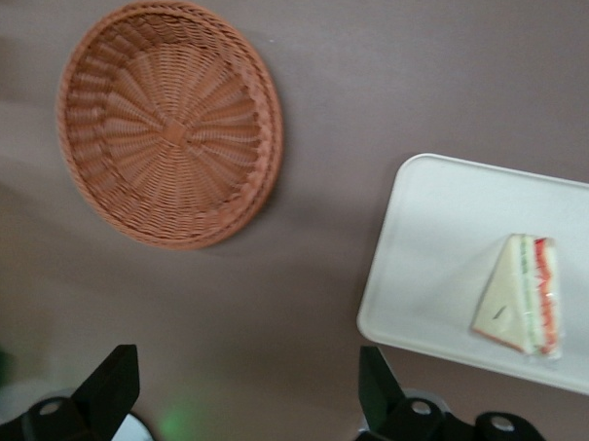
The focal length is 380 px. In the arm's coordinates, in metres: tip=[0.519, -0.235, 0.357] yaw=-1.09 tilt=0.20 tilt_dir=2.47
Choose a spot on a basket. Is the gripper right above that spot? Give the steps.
Basket: pixel (167, 106)
Spot straight below the gripper: (317, 203)
Error right in the image ≈ -0.194 m
Error up in the image ≈ 0.126 m
Image right, in the arm's axes = (cos(yaw), sin(yaw)) = (cos(-1.09), sin(-1.09)) = (0.462, -0.887)
Image up, in the arm's axes = (-sin(yaw), cos(yaw)) = (0.887, 0.462)
Move = error right × image right + error up × image up = -0.194 × (0.462, -0.887) + 0.126 × (0.887, 0.462) = (0.022, 0.230) m
New position = tip + move = (0.519, -0.235) + (0.022, 0.230) = (0.541, -0.005) m
Distance to move = √(0.022² + 0.230²) = 0.231 m
Lined up (within 0.02 m)? 0.231 ≥ 0.02, so no
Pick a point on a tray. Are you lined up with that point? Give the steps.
Tray: pixel (454, 208)
Spot straight below the gripper: (317, 203)
Error right in the image ≈ 0.171 m
Error up in the image ≈ -0.001 m
Image right, in the arm's axes = (cos(yaw), sin(yaw)) = (cos(-1.09), sin(-1.09)) = (0.462, -0.887)
Image up, in the arm's axes = (-sin(yaw), cos(yaw)) = (0.887, 0.462)
Move = error right × image right + error up × image up = 0.171 × (0.462, -0.887) + (-0.001) × (0.887, 0.462) = (0.078, -0.152) m
New position = tip + move = (0.519, -0.235) + (0.078, -0.152) = (0.597, -0.387) m
Distance to move = √(0.078² + (-0.152)²) = 0.171 m
Lined up (within 0.02 m)? 0.171 ≥ 0.02, so no
